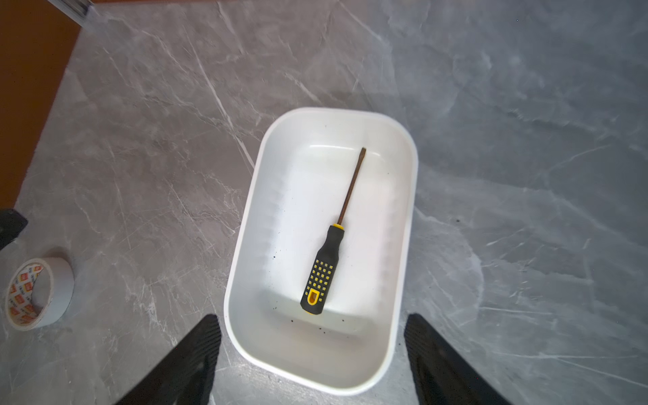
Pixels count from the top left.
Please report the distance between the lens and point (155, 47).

42.0 cm.

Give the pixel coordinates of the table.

(525, 140)

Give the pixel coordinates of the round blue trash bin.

I can't see the round blue trash bin here.

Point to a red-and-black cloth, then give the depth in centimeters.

I can't answer that: there isn't a red-and-black cloth in the photo.

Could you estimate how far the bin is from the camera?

24.7 cm.

